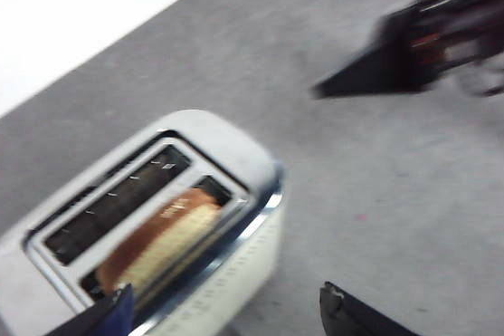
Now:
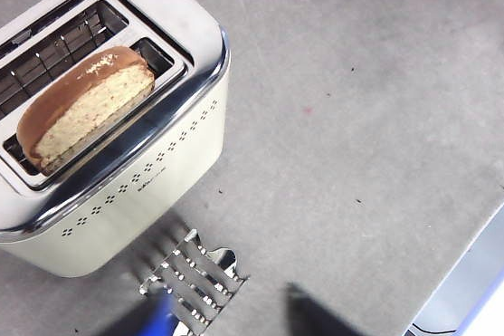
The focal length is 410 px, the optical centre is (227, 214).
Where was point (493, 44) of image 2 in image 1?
out of view
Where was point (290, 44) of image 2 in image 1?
[336, 155]
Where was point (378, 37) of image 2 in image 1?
[424, 143]
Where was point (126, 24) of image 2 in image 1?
[190, 163]
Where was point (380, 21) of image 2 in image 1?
[424, 128]
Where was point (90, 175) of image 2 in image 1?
[157, 308]
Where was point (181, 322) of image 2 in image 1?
out of view
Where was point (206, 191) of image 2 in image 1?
[262, 304]
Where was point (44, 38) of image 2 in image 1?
[118, 180]
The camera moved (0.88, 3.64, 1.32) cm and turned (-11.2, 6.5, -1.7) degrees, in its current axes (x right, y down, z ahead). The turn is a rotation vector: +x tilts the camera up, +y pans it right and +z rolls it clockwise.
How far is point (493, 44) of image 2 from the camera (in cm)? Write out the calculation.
In image 1: out of view, so can't triangulate
Estimated depth ≈ 57.0 cm
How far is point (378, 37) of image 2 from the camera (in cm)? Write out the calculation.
In image 1: (424, 143)
Lens distortion: small
With the camera's turn undone = (424, 143) rotated by (11.2, -6.5, 1.7) degrees = (381, 67)
Parallax in y = 67 − 37 = 30 px
Pixels from centre = 67 − 214 = -147 px
Depth = (focal length × move down − pixels from centre × move ahead) / parallax = (410 × 3.64 − (-147) × 1.32) / 30 = (1492.4 − (-194.04)) / 30 = 1686.44 / 30 = 56.2 cm
